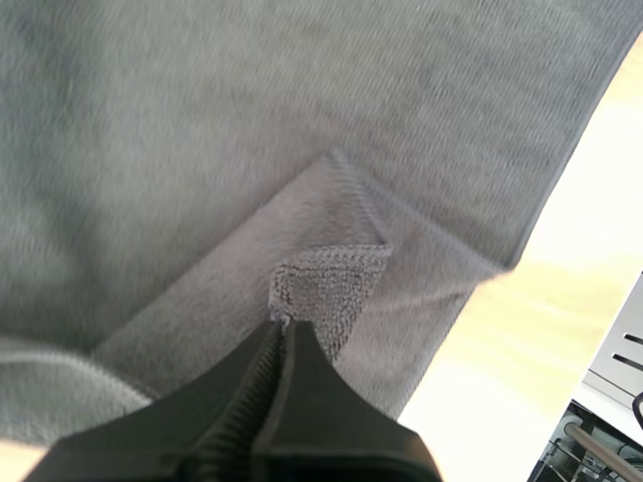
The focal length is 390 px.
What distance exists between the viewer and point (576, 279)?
184mm

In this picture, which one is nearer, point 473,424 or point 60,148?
point 60,148

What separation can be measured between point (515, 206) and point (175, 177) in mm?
156

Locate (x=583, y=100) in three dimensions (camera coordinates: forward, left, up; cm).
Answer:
(18.1, -12.0, 6.5)

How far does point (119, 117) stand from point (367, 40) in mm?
115

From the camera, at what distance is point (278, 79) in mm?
172

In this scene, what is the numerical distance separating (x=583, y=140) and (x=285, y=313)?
0.159 metres

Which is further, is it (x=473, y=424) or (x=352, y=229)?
(x=473, y=424)

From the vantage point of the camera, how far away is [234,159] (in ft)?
0.567

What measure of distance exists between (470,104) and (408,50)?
37 mm

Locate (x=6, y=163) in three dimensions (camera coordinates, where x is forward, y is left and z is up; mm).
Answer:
(162, 135, 32)

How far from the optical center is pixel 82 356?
0.167m

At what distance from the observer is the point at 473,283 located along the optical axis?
0.599 ft

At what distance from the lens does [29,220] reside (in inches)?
6.54

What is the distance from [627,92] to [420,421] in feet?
0.603

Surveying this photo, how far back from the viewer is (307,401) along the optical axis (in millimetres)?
69

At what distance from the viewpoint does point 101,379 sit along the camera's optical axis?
15.9cm

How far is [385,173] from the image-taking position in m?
0.174

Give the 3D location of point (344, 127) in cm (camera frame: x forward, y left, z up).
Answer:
(17.3, -0.7, 5.0)

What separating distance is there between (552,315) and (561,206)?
52 millimetres

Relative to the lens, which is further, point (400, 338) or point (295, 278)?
point (400, 338)
